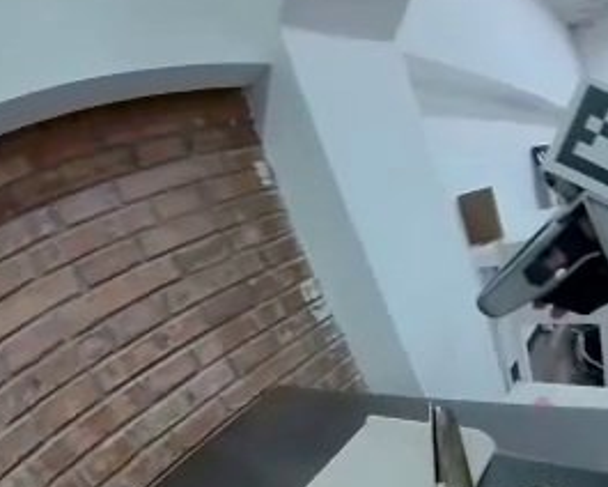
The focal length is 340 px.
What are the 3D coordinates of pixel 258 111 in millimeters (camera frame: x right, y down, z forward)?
(-119, -322, 907)

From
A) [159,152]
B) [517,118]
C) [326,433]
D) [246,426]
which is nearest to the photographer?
[326,433]

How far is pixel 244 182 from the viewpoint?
2.873 ft

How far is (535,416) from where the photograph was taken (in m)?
0.282

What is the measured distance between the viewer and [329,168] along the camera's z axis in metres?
0.781

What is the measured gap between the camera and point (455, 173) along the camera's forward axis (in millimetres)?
1412

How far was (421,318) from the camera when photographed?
824 mm

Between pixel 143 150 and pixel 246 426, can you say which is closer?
pixel 246 426

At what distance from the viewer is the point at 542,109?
219.1 centimetres

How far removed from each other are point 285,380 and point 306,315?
169 millimetres

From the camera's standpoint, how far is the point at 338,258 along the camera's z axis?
0.844 metres

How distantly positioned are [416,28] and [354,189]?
85.4cm

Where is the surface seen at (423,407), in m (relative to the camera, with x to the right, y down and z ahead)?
(0.154, 0.221, 0.415)

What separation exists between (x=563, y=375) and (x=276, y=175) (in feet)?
4.560

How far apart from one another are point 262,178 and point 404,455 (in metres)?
0.766

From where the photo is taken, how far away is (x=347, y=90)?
2.790 feet

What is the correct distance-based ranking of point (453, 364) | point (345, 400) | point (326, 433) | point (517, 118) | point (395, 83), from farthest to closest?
1. point (517, 118)
2. point (395, 83)
3. point (453, 364)
4. point (345, 400)
5. point (326, 433)

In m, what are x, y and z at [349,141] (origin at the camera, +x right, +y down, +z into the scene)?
(0.096, -0.235, 0.822)

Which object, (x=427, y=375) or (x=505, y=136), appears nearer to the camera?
(x=427, y=375)

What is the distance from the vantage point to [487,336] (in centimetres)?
98.6

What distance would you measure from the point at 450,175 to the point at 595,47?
3208 millimetres

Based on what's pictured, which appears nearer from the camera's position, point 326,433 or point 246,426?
point 326,433

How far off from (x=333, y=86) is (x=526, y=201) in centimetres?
161.1
